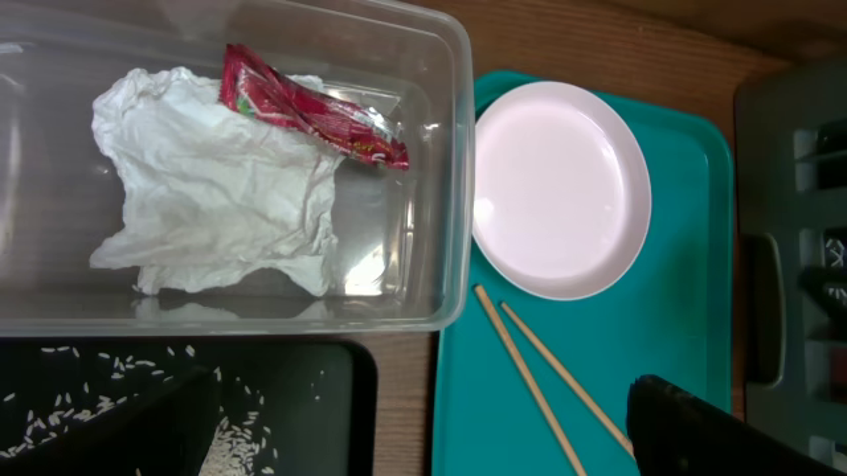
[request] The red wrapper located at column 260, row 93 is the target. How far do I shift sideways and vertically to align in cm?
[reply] Left by 10.9 cm; up by 3.5 cm
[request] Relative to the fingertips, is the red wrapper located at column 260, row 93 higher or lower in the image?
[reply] Higher
